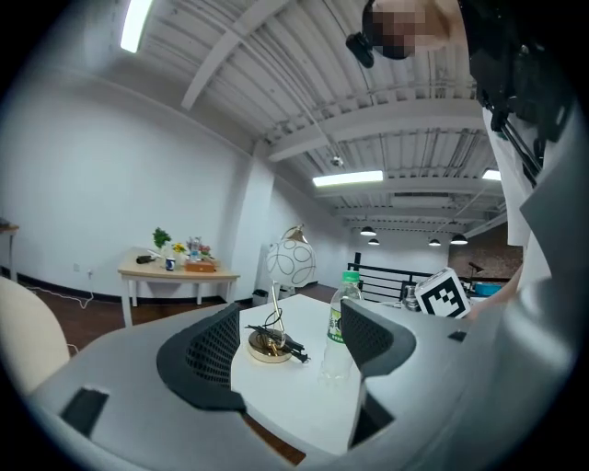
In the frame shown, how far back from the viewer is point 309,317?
0.66 meters

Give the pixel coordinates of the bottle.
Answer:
(335, 322)

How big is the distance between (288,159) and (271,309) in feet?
10.53

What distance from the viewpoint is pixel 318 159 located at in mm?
2872

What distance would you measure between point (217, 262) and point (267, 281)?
1.37 metres

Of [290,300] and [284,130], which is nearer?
[290,300]

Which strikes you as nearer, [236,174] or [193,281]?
[193,281]

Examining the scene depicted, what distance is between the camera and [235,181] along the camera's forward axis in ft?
7.54

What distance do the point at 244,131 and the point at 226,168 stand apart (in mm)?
848

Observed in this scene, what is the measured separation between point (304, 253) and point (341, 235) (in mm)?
6720

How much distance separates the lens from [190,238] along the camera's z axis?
1.78 meters

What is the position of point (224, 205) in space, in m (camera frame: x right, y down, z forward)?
(-1.146, -0.475, 2.191)

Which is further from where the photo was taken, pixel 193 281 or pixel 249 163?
pixel 249 163

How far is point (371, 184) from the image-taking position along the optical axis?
3259mm

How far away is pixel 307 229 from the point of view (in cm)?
443.1

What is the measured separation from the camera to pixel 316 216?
188.97 inches

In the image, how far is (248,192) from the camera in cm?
227.5

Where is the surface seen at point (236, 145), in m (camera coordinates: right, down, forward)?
(-0.965, -1.543, 2.112)

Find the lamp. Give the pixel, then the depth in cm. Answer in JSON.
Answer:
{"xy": [291, 263], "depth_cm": 31.5}
